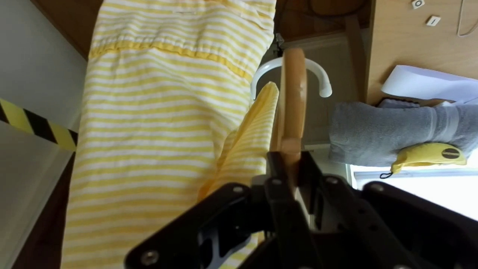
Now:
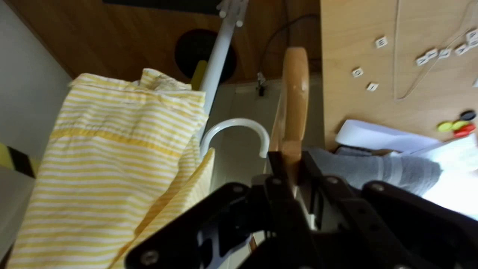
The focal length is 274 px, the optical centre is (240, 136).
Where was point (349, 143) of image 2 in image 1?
[396, 93]
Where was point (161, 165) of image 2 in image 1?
[237, 88]
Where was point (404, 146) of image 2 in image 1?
[460, 93]
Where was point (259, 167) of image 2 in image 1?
hidden
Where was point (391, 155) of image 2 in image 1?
[443, 105]
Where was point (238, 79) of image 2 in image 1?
hidden
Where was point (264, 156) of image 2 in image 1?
[326, 97]
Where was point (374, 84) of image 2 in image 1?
[435, 18]
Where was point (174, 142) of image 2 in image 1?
[247, 60]
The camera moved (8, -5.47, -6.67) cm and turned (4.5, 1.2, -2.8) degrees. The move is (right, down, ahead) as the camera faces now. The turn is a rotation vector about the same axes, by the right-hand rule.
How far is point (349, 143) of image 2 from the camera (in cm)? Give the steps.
In image 1: (396, 93)
Lens distortion: small
Corrected for the turn = (396, 93) rotated by (-4.5, -1.2, 2.8) degrees = (389, 123)
Parallax in x = 389 − 349 = 40 px
Pixels from centre = 389 − 240 = 149 px
Depth = (focal length × move right − pixels from centre × move ahead) / parallax = (274 × 8 − 149 × (-6.67)) / 40 = (2192 − (-993.83)) / 40 = 3185.83 / 40 = 79.6 cm
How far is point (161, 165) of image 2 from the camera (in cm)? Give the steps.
In image 1: (237, 88)
Lens distortion: small
Corrected for the turn = (237, 88) rotated by (-4.5, -1.2, 2.8) degrees = (233, 110)
Parallax in x = 233 − 161 = 72 px
Pixels from centre = 233 − 240 = -7 px
Depth = (focal length × move right − pixels from centre × move ahead) / parallax = (274 × 8 − (-7) × (-6.67)) / 72 = (2192 − 46.69) / 72 = 2145.31 / 72 = 29.8 cm
